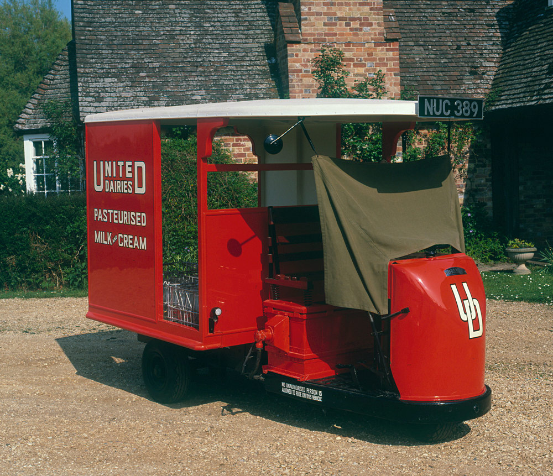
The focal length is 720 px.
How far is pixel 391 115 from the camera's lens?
5.88 metres

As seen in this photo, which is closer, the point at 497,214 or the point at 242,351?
the point at 242,351

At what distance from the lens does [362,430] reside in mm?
5855

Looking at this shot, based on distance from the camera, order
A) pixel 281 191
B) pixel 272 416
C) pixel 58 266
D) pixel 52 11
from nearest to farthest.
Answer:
1. pixel 272 416
2. pixel 281 191
3. pixel 58 266
4. pixel 52 11

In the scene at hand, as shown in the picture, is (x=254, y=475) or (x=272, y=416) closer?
(x=254, y=475)

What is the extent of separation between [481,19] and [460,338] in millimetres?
14047

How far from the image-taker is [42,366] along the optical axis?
816 centimetres

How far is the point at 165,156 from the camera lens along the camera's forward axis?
1249 centimetres

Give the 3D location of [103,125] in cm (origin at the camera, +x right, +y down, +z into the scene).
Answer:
(-170, -110, 706)

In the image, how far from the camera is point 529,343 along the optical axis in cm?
875

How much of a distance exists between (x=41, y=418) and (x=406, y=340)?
10.8ft

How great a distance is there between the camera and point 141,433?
19.3 ft

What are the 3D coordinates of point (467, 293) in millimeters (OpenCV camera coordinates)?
(1449, 419, 5441)

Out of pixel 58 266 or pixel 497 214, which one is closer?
pixel 58 266

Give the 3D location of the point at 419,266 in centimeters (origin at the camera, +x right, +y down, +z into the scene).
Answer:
(107, 21, 538)

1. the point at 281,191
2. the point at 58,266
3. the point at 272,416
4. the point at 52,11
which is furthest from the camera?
the point at 52,11

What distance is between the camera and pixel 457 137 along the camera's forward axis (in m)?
15.7

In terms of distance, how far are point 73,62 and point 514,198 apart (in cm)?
1080

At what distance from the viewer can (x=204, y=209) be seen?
5.97m

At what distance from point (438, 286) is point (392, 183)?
113 cm

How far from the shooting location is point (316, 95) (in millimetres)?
15180

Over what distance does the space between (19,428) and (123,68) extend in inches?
431

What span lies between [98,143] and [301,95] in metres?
8.60
